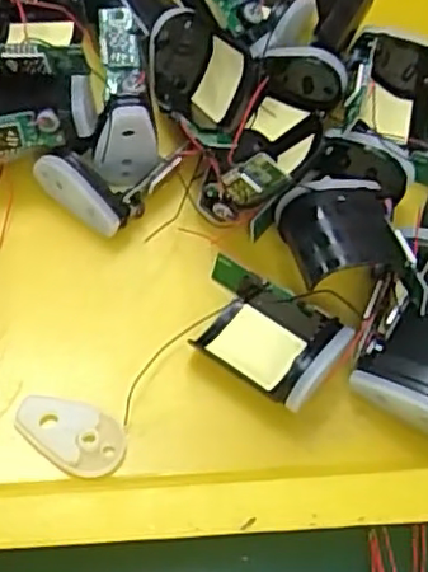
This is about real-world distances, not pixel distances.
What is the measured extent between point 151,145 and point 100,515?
128mm

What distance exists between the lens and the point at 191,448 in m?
0.25

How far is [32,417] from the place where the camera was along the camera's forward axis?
0.813 ft

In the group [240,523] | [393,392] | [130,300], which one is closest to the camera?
[240,523]

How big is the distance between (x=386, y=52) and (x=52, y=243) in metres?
0.15

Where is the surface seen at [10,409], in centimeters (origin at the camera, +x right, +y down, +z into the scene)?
(-6.4, 3.9, 24.9)

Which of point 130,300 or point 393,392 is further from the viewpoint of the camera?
point 130,300

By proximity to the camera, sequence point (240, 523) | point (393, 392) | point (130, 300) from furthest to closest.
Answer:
point (130, 300) > point (393, 392) > point (240, 523)

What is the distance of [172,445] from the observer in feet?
0.83

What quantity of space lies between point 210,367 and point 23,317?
6.5cm

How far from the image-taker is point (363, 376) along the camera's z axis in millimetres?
255

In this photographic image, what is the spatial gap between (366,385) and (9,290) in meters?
0.12

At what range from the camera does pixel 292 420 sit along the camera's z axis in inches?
10.15

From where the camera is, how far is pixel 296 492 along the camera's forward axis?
21.7 cm

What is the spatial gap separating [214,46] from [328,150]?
5.6cm

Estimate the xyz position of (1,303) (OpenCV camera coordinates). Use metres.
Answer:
(-0.072, 0.006, 0.271)

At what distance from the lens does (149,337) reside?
0.27 meters

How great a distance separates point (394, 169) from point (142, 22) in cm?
10.7

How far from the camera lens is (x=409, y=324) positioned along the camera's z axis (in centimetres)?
26.1

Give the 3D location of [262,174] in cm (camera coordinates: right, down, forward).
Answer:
(1.4, -3.4, 25.2)

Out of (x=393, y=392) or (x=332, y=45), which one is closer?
(x=393, y=392)

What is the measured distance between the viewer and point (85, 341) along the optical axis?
0.27m
